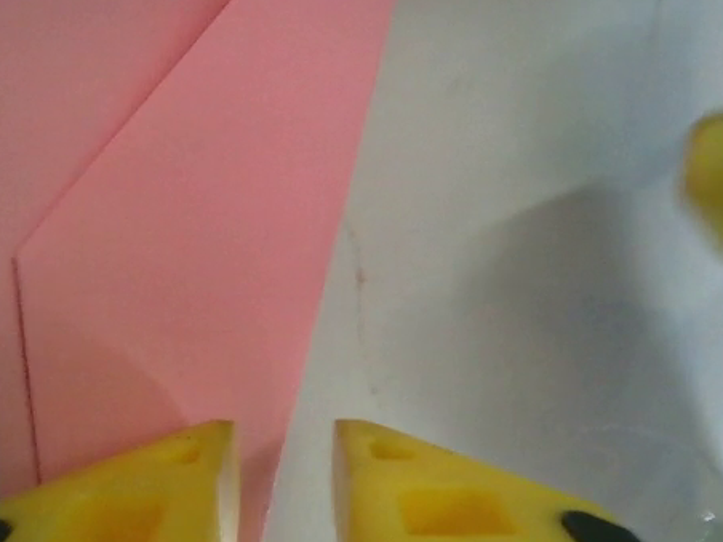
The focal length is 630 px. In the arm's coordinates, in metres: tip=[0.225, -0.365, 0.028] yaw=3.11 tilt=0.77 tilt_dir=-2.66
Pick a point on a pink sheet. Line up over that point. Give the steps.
Pink sheet: pixel (157, 10)
Spot straight below the gripper: (238, 427)
Gap right in the picture: about -0.014 m
Gap up in the picture: about 0.065 m
Picture right, in the arm's axes = (cos(yaw), sin(yaw)) = (cos(3.11), sin(3.11)) = (-1.000, 0.032)
Picture up, in the arm's axes = (-sin(yaw), cos(yaw)) = (-0.032, -1.000)
Move = gap right * picture right + gap up * picture up = -0.014 * (-1.000, 0.032) + 0.065 * (-0.032, -1.000) = (0.012, -0.065) m
Goal = tip + move = (0.225, -0.365) + (0.012, -0.065) = (0.237, -0.430) m
Length of the move = sqrt(0.012^2 + (-0.065)^2) = 0.066 m
Lined up already (within 0.02 m)? 0.066 >= 0.02, so no
